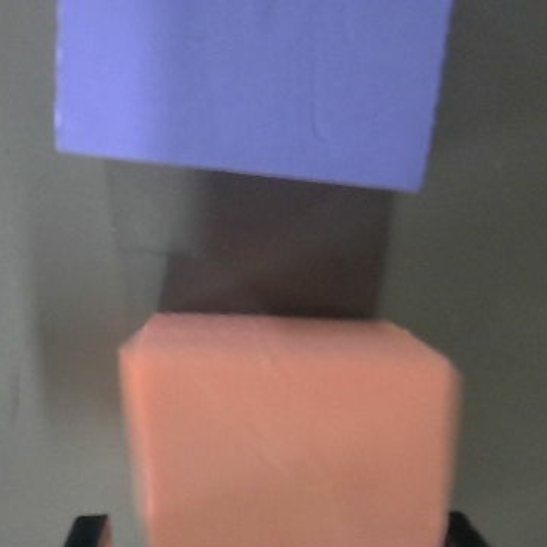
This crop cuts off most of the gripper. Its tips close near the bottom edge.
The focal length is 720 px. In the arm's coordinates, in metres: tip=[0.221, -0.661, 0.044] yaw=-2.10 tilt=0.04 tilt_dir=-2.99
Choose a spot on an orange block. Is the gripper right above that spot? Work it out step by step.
Orange block: at (284, 516)
Going straight down, the gripper lands at: (270, 542)
Gap right in the picture ≈ 0.002 m
Gap up in the picture ≈ 0.017 m
Picture right, in the arm's axes = (cos(yaw), sin(yaw)) = (cos(-2.10), sin(-2.10)) = (-0.505, -0.863)
Picture up, in the arm's axes = (-sin(yaw), cos(yaw)) = (0.863, -0.505)
Move = gap right · picture right + gap up · picture up = 0.002 · (-0.505, -0.863) + 0.017 · (0.863, -0.505) = (0.014, -0.010) m
New position = tip + move = (0.221, -0.661) + (0.014, -0.010) = (0.235, -0.671) m
Length of the move = √(0.014² + (-0.010)²) = 0.017 m
Lined up (within 0.02 m)? 0.017 < 0.02, so yes
